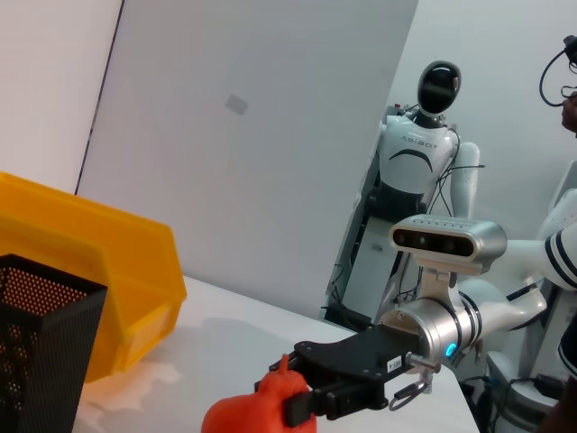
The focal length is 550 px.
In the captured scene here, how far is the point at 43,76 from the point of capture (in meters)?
0.675

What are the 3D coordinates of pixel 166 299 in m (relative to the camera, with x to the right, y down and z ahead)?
(-0.109, 0.076, 0.516)

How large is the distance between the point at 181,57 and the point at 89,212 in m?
0.348

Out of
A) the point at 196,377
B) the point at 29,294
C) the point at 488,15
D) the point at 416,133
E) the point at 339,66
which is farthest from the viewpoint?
the point at 488,15

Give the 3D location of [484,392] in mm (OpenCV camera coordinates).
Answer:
(981, 848, 2695)

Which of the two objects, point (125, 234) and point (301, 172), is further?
point (301, 172)

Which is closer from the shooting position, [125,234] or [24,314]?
[24,314]

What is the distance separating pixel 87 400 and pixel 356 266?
221.1cm

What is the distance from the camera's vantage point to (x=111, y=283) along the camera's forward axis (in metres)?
0.398

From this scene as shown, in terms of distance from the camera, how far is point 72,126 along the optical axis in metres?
0.767

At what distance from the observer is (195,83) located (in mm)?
793

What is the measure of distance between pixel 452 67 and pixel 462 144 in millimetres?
346

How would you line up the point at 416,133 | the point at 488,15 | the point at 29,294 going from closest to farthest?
the point at 29,294, the point at 416,133, the point at 488,15

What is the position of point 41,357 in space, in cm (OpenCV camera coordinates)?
(-12.8, 7.4, 29.4)

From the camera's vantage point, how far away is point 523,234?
9.034 ft

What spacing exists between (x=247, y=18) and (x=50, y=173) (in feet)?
1.135

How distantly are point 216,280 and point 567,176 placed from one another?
2338mm

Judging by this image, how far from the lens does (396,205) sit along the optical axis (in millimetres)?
2408

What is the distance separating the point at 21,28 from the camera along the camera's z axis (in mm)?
611

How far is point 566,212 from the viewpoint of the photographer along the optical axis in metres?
2.349

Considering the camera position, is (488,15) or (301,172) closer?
(301,172)

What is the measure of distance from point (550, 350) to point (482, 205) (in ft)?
2.423

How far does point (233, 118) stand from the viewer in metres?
0.792
